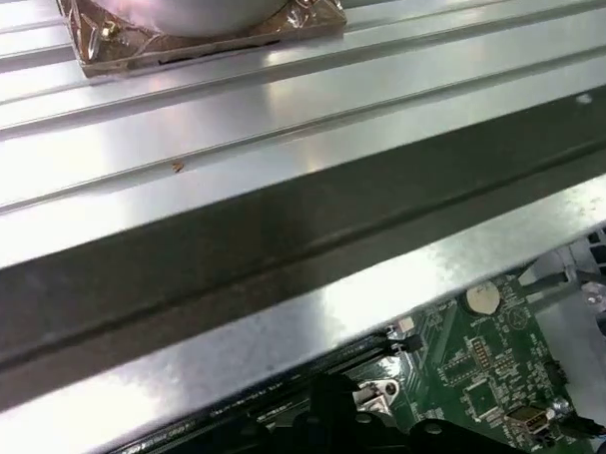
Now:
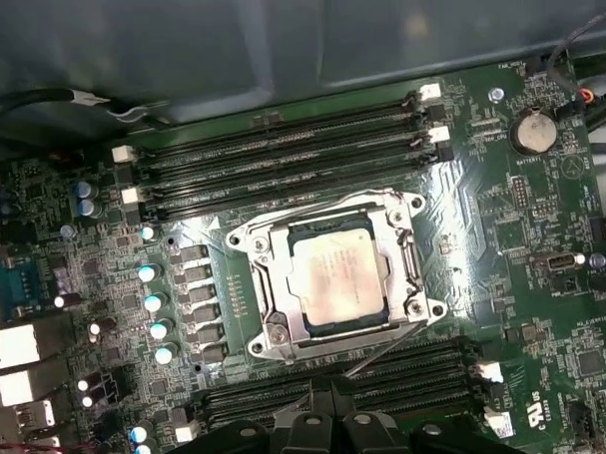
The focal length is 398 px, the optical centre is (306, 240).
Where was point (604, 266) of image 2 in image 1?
[567, 408]
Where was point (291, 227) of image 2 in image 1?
hidden
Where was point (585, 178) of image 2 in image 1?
[530, 326]
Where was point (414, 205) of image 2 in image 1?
[389, 391]
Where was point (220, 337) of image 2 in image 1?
out of view
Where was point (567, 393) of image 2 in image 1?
out of view
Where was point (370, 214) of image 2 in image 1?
hidden
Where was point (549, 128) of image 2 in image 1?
[492, 289]
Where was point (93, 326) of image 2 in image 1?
out of view
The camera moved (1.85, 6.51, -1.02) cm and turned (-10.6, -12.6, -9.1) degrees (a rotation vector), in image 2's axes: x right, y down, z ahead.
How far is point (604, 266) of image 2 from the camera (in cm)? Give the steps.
In image 1: (567, 408)
Lens distortion: small
With the camera's turn undone = (567, 408) rotated by (10.6, 12.6, 9.1) degrees = (658, 398)
Disparity in y = 398 - 266 = 132 px
Pixels from centre = 398 - 240 = 158 px
Depth = (focal length * move down - pixels from centre * move ahead) / disparity = (398 * 6.51 - 158 * (-1.02)) / 132 = (2590.98 - (-161.16)) / 132 = 2752.14 / 132 = 20.8 cm
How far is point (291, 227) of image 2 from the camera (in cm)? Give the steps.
In image 1: hidden, so can't triangulate
Estimated depth: about 19.9 cm
